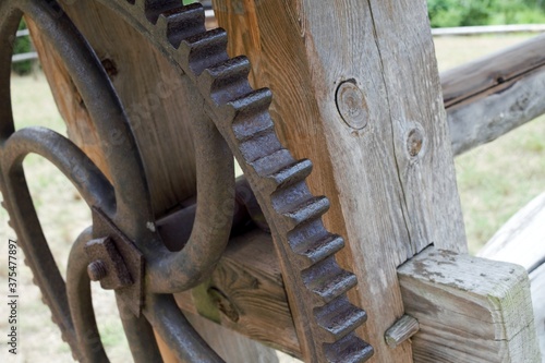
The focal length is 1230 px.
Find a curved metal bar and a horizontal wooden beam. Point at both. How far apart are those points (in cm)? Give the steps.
Curved metal bar: at (205, 218), depth ≈ 137.5 cm
Horizontal wooden beam: at (428, 300), depth ≈ 143.4 cm
Gap across the image ≈ 27.4 cm
Depth gap = 143.4 - 137.5 = 5.9 cm
Distance = √(gap across the image² + depth gap²) = √(27.4² + 5.9²) = 28.0 cm
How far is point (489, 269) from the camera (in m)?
1.398
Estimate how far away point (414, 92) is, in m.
1.453
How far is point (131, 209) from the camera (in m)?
1.511
